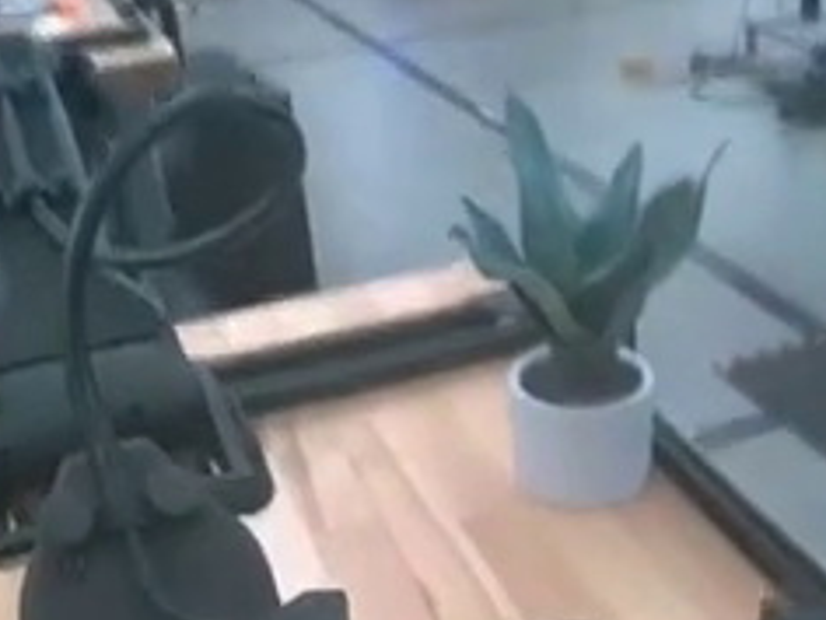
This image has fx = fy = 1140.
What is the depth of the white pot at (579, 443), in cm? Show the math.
Real size ≈ 9.1 cm
Opposite edges: (514, 425), (653, 431)
Apparent size = sqrt((653 - 514)^2 + (431 - 425)^2) = 139 px
Depth = focal length * real size / apparent size = 1140 * 9.1 / 139 = 74.6 cm
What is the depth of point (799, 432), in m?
2.45
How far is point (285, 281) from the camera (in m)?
3.01
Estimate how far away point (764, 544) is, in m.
0.69
